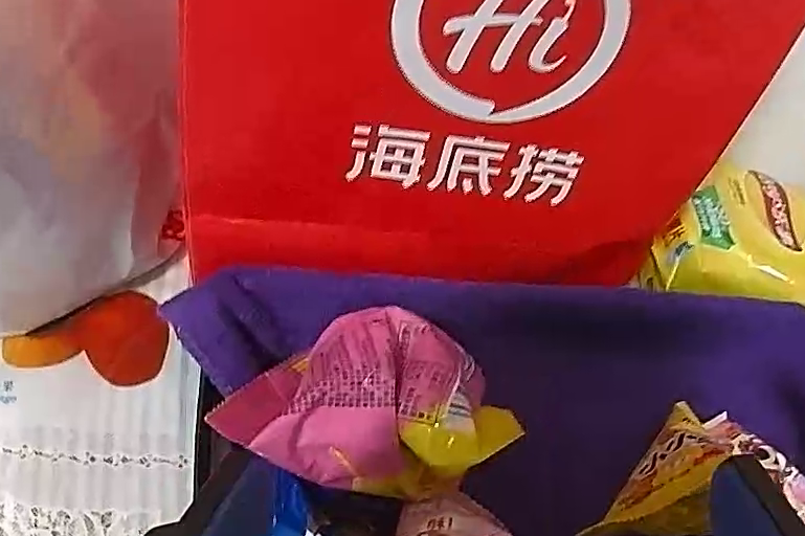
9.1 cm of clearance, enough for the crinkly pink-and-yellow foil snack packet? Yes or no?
Yes
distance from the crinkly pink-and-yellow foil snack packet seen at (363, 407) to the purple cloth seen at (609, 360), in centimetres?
15.6 cm
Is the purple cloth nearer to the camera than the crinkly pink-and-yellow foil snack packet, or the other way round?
The crinkly pink-and-yellow foil snack packet
